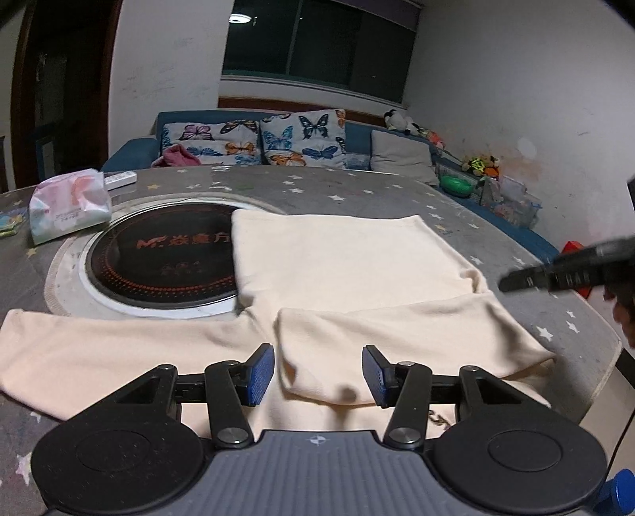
Query: So how far is pixel (410, 140) from pixel (272, 193)? Give it in metres.
Result: 2.10
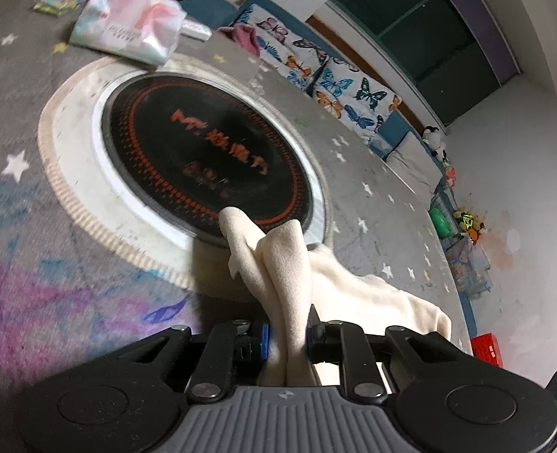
Query: So how far is pixel (364, 139) from pixel (306, 95)? Give it in metres.
Result: 1.51
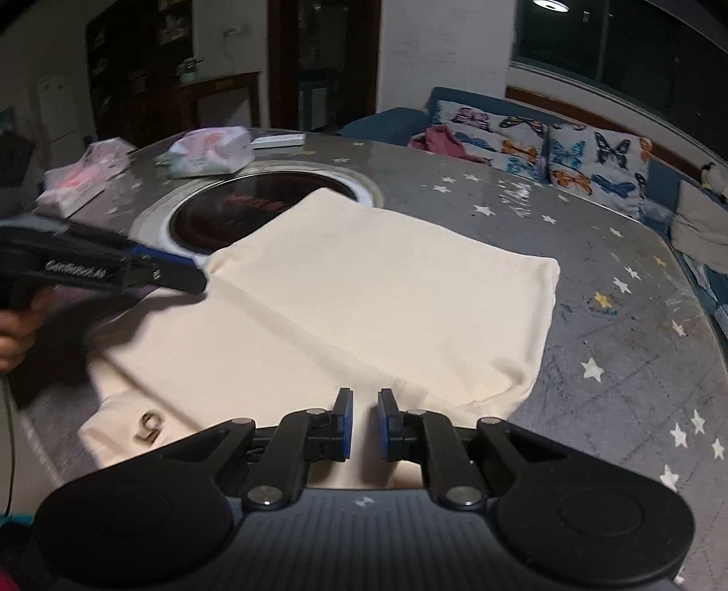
Query: So how far is pixel (395, 268) from pixel (270, 234)? Give it in metres.
Result: 0.13
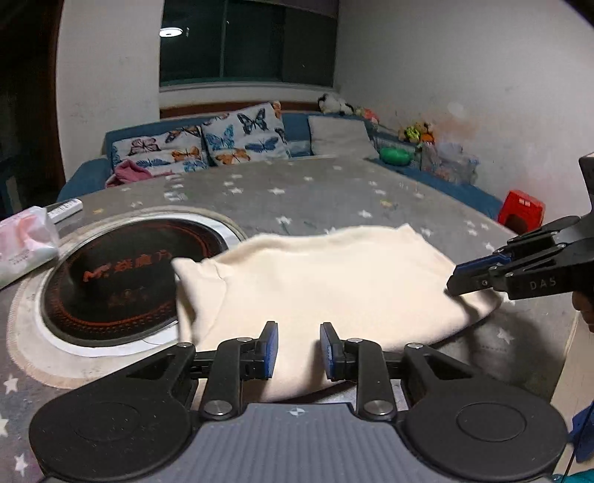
Query: So how far is pixel (80, 315) from pixel (485, 95)? Give it in metres.
Result: 2.45
